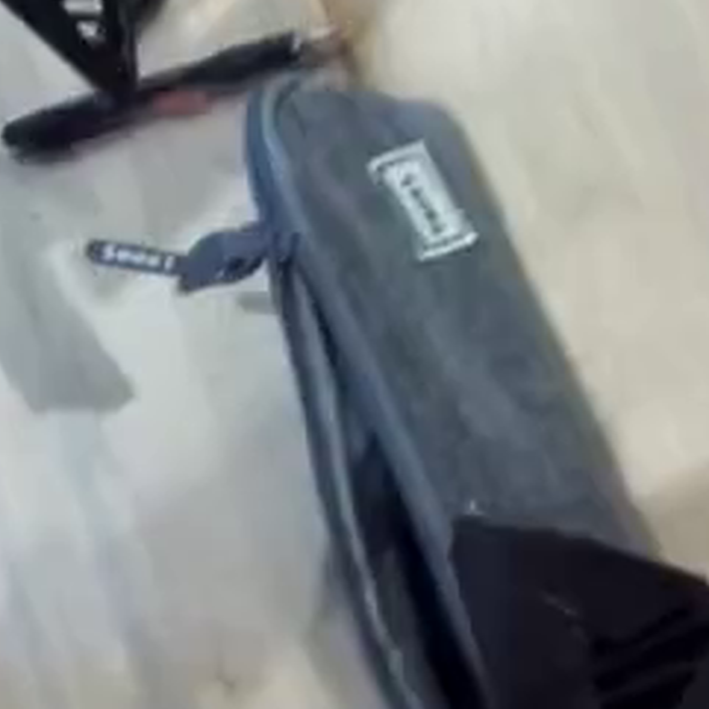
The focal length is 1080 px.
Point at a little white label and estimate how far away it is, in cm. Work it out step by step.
Pixel: (401, 169)
Endpoints: (394, 150), (450, 250)
Size in pixels = √((450 - 394)² + (250 - 150)²) = 115 px
True size ≈ 3.6 cm
Distance from the camera = focal length × true size / size in pixels = 1080 × 3.6 / 115 = 33.8 cm
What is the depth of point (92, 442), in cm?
43.6
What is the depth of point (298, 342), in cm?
30.5
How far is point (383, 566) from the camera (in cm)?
30.2
